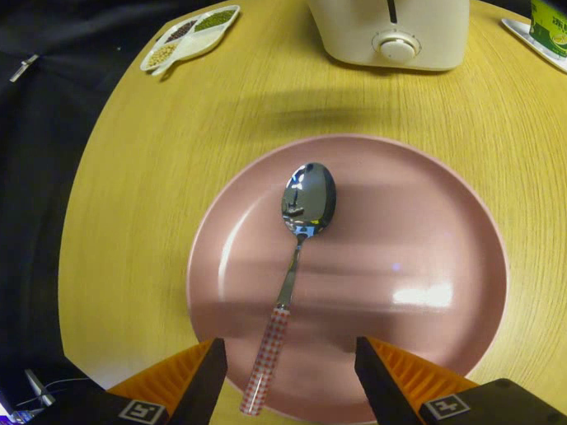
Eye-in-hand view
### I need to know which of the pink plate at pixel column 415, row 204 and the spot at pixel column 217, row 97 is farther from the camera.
spot at pixel column 217, row 97

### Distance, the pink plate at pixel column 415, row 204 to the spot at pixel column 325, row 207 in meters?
0.058

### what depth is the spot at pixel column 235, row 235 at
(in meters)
0.190

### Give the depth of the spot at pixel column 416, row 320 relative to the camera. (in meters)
0.141

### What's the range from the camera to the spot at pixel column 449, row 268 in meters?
0.141

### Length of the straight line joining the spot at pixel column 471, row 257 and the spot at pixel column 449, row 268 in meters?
0.017

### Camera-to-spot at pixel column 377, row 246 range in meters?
0.162

